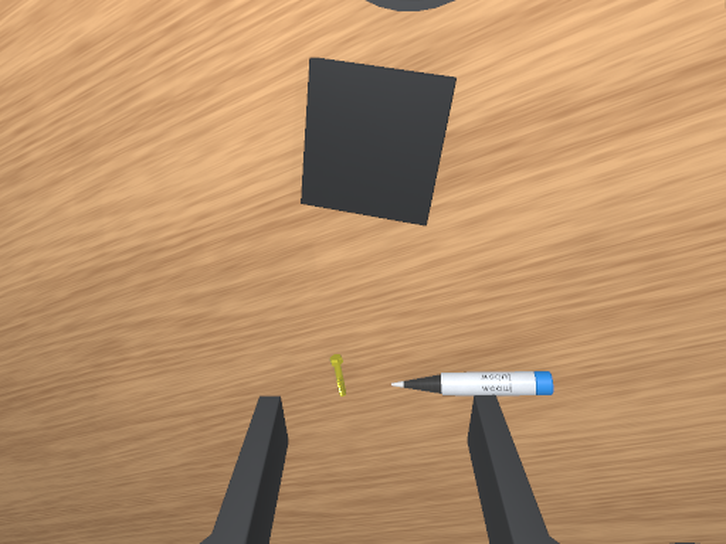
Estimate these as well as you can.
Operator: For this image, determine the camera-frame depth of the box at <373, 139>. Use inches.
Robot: Along the camera's viewing axis, the box at <373, 139> is 9.7 in out.
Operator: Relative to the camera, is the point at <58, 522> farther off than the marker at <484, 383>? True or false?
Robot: True.
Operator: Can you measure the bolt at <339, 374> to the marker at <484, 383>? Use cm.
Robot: The distance from the bolt at <339, 374> to the marker at <484, 383> is 11.1 cm.
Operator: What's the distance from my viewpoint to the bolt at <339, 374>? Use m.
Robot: From the lens, the bolt at <339, 374> is about 0.343 m away.
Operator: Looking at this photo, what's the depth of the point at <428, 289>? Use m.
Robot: The camera sees the point at <428, 289> at a depth of 0.305 m.
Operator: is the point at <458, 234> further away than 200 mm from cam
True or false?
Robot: True.
